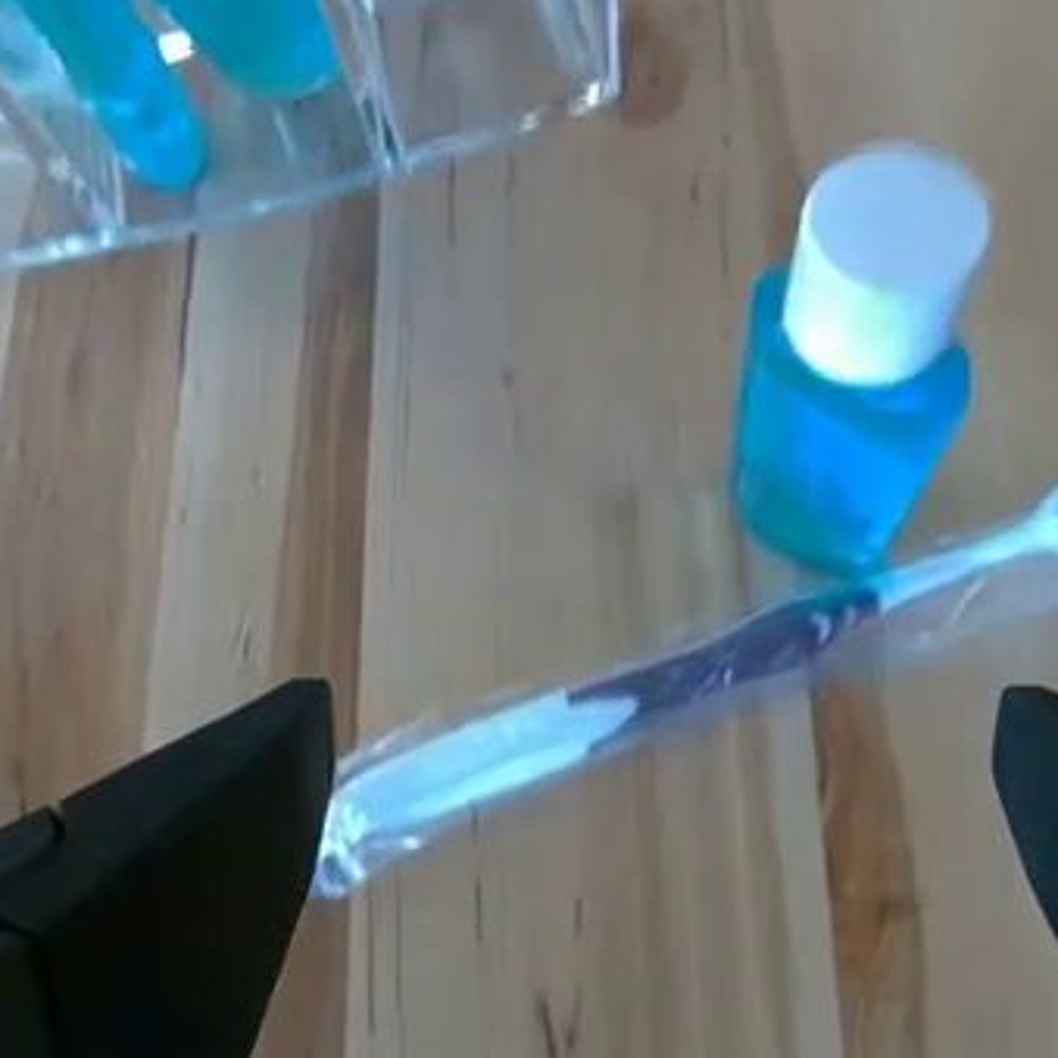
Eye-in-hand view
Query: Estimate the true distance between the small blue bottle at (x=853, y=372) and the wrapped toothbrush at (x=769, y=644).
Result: 7.3 cm
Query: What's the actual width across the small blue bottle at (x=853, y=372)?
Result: 3.2 cm
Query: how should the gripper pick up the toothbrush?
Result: grip it gently around the middle of the handle, since the loose plastic wrapper could slip.
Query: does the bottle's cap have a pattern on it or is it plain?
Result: plain white
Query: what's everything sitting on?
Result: a wooden surface
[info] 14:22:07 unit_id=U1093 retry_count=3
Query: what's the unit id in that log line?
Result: U1093
